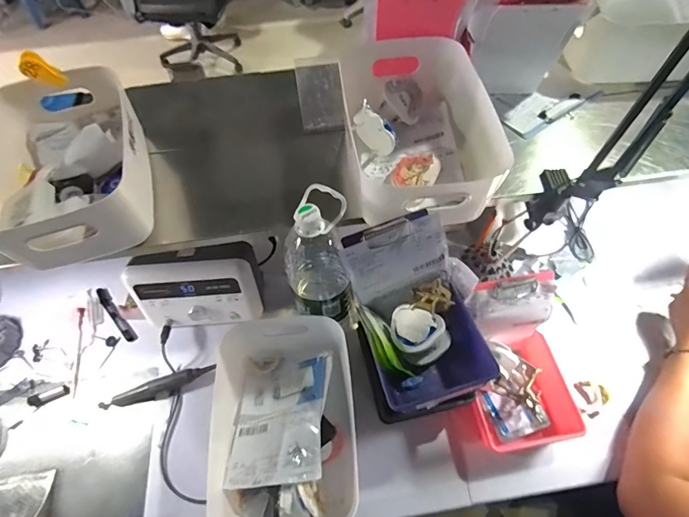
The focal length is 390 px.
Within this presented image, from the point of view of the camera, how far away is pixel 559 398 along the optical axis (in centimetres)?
64.5

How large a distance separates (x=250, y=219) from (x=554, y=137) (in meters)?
0.543

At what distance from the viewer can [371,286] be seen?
23.17 inches

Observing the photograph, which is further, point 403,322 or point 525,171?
point 525,171

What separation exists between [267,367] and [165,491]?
0.243m

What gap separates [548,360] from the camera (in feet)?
2.206

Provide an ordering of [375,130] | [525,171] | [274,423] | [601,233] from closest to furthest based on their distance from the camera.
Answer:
[375,130] → [274,423] → [525,171] → [601,233]

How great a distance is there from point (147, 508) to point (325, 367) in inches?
13.64

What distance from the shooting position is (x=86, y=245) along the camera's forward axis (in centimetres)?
53.4

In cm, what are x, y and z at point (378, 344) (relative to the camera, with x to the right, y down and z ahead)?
(4.9, 12.5, 56.6)

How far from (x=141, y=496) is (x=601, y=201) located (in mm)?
1056

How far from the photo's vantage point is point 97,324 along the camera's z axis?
30.52 inches

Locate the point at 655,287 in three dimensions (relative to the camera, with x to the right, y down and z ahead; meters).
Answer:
(0.629, 0.058, 0.795)

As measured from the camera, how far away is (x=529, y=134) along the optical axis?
68.1cm

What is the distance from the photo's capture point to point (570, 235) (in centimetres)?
84.5

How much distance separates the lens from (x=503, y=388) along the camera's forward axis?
25.76 inches

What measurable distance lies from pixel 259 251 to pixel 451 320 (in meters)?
0.409

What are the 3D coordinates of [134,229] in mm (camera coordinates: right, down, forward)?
(-299, -41, 559)

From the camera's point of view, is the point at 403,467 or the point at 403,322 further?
the point at 403,467

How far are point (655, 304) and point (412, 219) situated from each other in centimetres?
60.2

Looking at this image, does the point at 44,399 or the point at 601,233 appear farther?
the point at 601,233

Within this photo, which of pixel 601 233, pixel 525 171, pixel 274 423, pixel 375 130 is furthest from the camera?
pixel 601 233

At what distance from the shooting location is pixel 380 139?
0.567 m
